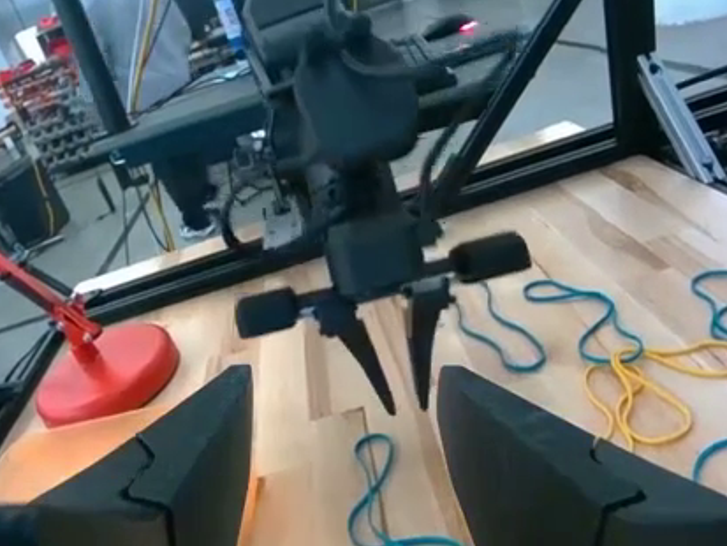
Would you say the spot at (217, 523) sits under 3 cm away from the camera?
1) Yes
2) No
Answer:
2
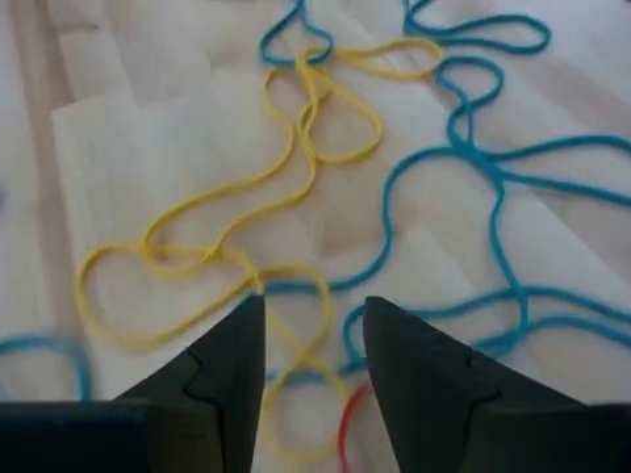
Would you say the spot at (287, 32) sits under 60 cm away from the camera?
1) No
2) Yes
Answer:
2
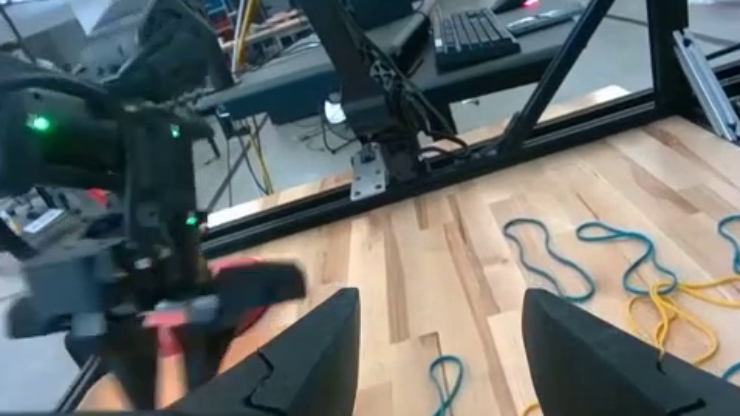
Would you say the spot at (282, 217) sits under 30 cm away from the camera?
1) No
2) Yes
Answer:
1
